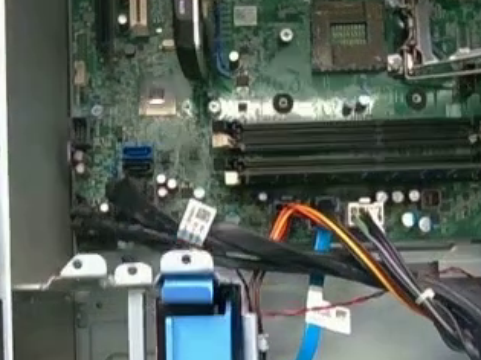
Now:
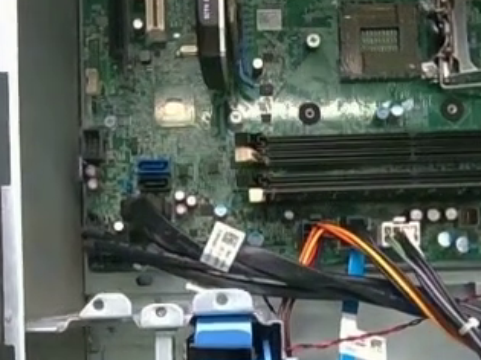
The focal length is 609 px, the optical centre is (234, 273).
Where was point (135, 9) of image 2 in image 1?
[120, 6]
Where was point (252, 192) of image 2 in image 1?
[228, 175]
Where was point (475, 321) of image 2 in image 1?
[431, 292]
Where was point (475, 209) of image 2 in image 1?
[437, 192]
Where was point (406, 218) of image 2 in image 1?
[371, 199]
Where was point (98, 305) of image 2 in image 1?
[77, 265]
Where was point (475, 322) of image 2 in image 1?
[430, 293]
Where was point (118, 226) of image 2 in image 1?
[103, 207]
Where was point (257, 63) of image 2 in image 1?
[233, 56]
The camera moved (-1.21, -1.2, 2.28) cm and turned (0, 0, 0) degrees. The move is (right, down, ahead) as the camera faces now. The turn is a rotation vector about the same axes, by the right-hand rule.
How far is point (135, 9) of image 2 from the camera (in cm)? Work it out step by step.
Same point in image 1: (120, 6)
Lens distortion: small
Corrected for the turn = (120, 6) rotated by (0, 0, 0) degrees = (120, 6)
Parallax in x = 120 − 135 = -15 px
Pixels from centre = 120 − 234 = -114 px
Depth = (focal length × move right − pixels from centre × move ahead) / parallax = (609 × (-1.21) − (-114) × 2.28) / (-15) = (-736.89 − (-259.92)) / (-15) = -476.97 / (-15) = 31.8 cm
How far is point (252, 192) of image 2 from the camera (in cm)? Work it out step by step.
Same point in image 1: (228, 175)
Lens distortion: small
Corrected for the turn = (228, 175) rotated by (0, 0, 0) degrees = (228, 175)
Parallax in x = 228 − 252 = -24 px
Pixels from centre = 228 − 234 = -6 px
Depth = (focal length × move right − pixels from centre × move ahead) / parallax = (609 × (-1.21) − (-6) × 2.28) / (-24) = (-736.89 − (-13.68)) / (-24) = -723.21 / (-24) = 30.1 cm
